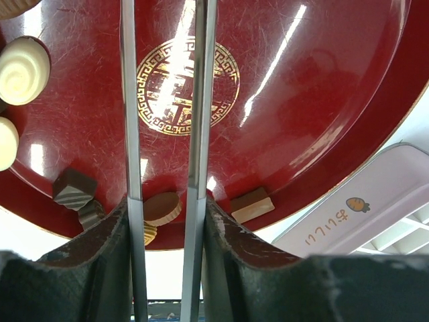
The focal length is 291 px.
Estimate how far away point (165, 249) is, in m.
0.267
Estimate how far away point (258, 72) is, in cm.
18.7
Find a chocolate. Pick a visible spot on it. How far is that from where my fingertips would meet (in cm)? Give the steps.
Where the fingertips would meet: at (168, 198), depth ≈ 14.9 cm
Chocolate: at (22, 71), depth ≈ 15.0 cm
Ahead = object depth - fingertip depth = 15.0 - 14.9 = 0.1 cm
Right of the fingertips ≈ -7.6 cm
Down from the fingertips ≈ -6.6 cm
Total distance = sqrt(ahead^2 + right^2 + down^2) = sqrt(0.1^2 + (-7.6)^2 + (-6.6)^2) = 10.1 cm
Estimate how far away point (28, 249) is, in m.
0.286
